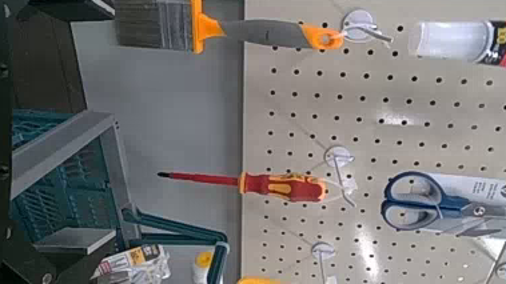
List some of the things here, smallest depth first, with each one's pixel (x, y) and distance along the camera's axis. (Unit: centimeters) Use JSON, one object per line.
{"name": "teal plastic basket", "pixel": [78, 192], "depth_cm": 32.6}
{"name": "red screwdriver", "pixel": [290, 187], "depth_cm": 32.7}
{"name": "white pegboard hook", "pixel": [347, 19], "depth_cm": 33.7}
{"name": "white bottle", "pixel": [202, 263], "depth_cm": 39.9}
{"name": "white pegboard hook", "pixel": [338, 156], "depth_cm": 40.4}
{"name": "white pegboard hook", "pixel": [322, 251], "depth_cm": 47.0}

